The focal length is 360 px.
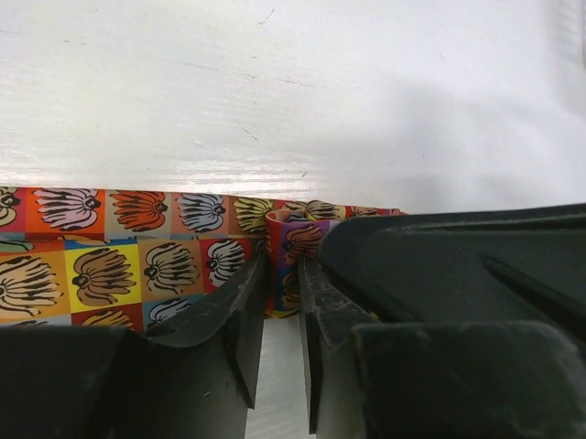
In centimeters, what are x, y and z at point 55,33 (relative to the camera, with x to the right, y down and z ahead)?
(-8.2, -6.6, 12.1)

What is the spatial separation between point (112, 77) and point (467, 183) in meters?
0.213

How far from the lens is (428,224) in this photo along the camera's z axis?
0.084 m

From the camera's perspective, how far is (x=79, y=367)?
3.8cm

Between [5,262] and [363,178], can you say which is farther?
[363,178]

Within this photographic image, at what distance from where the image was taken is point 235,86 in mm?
155

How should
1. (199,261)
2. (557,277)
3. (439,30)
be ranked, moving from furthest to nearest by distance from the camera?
(439,30)
(199,261)
(557,277)

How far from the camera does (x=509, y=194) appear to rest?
10.40 inches

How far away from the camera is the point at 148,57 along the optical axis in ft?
0.449

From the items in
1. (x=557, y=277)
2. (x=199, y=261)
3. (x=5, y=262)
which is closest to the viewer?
(x=557, y=277)

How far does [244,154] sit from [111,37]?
0.065 m

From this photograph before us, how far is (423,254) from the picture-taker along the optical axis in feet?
0.268

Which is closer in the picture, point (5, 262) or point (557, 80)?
point (5, 262)

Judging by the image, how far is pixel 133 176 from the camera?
0.133m

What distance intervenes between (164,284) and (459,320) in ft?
0.321

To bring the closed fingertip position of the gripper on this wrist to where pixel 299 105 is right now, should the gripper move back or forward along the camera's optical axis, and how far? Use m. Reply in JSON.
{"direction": "forward", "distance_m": 0.022}

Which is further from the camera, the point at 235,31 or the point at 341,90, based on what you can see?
the point at 341,90

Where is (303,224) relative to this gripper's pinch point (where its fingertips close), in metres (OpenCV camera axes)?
(0.009, -0.016, -0.008)

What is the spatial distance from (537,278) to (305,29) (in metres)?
0.152

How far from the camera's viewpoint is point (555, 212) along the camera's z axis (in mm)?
82

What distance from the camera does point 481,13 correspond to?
9.90 inches

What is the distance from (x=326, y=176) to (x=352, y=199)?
1.9cm

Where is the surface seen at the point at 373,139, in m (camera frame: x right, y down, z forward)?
(0.042, -0.046, 0.195)

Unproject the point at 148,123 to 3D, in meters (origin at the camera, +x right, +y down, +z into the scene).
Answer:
(-0.056, -0.039, 0.136)

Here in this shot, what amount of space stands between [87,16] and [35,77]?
0.029 m

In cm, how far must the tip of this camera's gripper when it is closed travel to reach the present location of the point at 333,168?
6.0

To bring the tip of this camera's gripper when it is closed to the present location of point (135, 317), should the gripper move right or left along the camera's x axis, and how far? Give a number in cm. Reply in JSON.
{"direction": "left", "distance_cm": 5.1}
